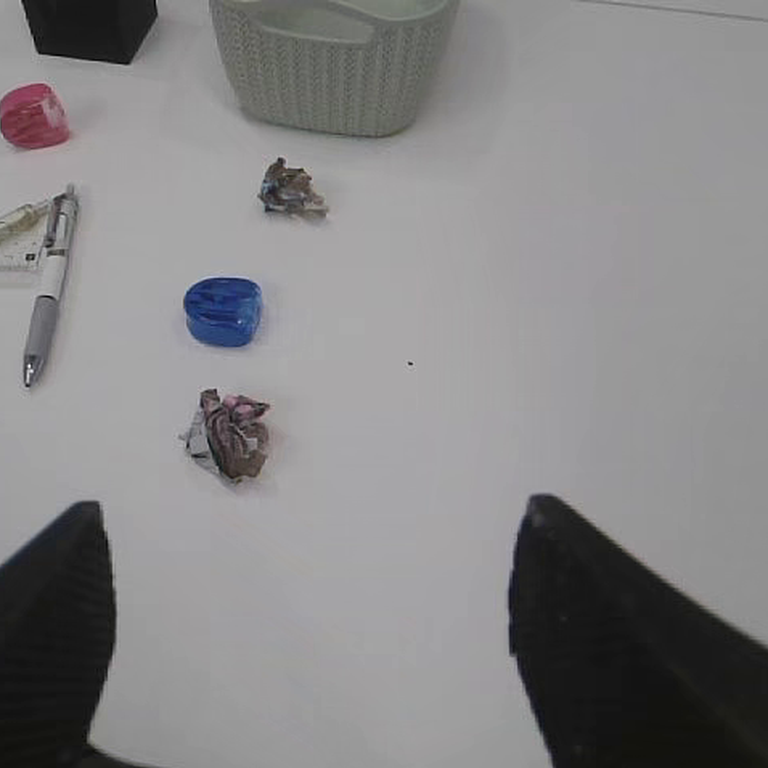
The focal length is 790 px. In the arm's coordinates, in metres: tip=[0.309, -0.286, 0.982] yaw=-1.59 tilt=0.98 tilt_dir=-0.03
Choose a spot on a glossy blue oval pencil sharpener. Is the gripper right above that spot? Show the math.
Glossy blue oval pencil sharpener: at (222, 306)
Spot straight below the gripper: (289, 721)
Offset right in the picture ≈ -0.037 m
Offset up in the picture ≈ 0.201 m
Picture right, in the arm's axes = (cos(yaw), sin(yaw)) = (cos(-1.59), sin(-1.59)) = (-0.019, -1.000)
Picture up, in the arm's axes = (-sin(yaw), cos(yaw)) = (1.000, -0.019)
Move = offset right × picture right + offset up × picture up = -0.037 × (-0.019, -1.000) + 0.201 × (1.000, -0.019) = (0.202, 0.033) m
Goal = tip + move = (0.309, -0.286) + (0.202, 0.033) = (0.511, -0.253) m
Length of the move = √(0.202² + 0.033²) = 0.205 m
Lined up (within 0.02 m)? 0.205 ≥ 0.02, so no
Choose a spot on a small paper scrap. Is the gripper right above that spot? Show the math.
Small paper scrap: at (286, 192)
Spot straight below the gripper: (289, 721)
Offset right in the picture ≈ -0.002 m
Offset up in the picture ≈ 0.286 m
Picture right, in the arm's axes = (cos(yaw), sin(yaw)) = (cos(-1.59), sin(-1.59)) = (-0.019, -1.000)
Picture up, in the arm's axes = (-sin(yaw), cos(yaw)) = (1.000, -0.019)
Move = offset right × picture right + offset up × picture up = -0.002 × (-0.019, -1.000) + 0.286 × (1.000, -0.019) = (0.286, -0.003) m
Goal = tip + move = (0.309, -0.286) + (0.286, -0.003) = (0.595, -0.289) m
Length of the move = √(0.286² + (-0.003)²) = 0.286 m
Lined up (within 0.02 m)? 0.286 ≥ 0.02, so no
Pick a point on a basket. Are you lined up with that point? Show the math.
Basket: at (318, 65)
Spot straight below the gripper: (289, 721)
Offset right in the picture ≈ 0.016 m
Offset up in the picture ≈ 0.357 m
Picture right, in the arm's axes = (cos(yaw), sin(yaw)) = (cos(-1.59), sin(-1.59)) = (-0.019, -1.000)
Picture up, in the arm's axes = (-sin(yaw), cos(yaw)) = (1.000, -0.019)
Move = offset right × picture right + offset up × picture up = 0.016 × (-0.019, -1.000) + 0.357 × (1.000, -0.019) = (0.357, -0.023) m
Goal = tip + move = (0.309, -0.286) + (0.357, -0.023) = (0.666, -0.309) m
Length of the move = √(0.357² + (-0.023)²) = 0.358 m
Lined up (within 0.02 m)? 0.358 ≥ 0.02, so no
